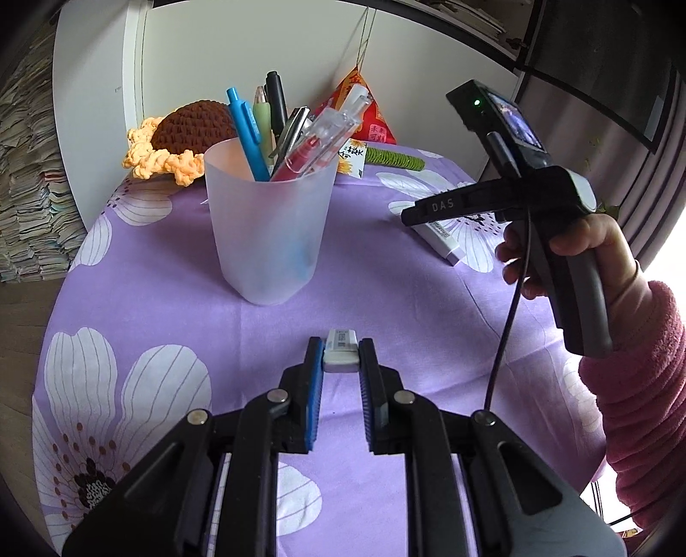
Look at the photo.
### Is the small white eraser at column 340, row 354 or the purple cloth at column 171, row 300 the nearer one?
The small white eraser.

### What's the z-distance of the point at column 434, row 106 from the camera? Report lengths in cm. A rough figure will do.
59 cm.

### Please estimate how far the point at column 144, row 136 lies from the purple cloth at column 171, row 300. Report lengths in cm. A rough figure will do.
23 cm.

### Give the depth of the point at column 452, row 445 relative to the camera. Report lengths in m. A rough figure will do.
0.07 m.

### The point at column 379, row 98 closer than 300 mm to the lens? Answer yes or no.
No.

